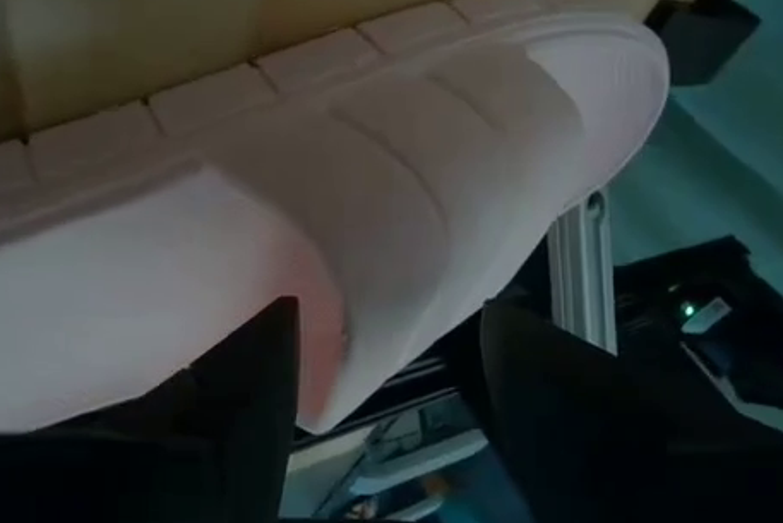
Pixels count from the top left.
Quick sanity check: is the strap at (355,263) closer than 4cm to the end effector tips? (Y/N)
Y
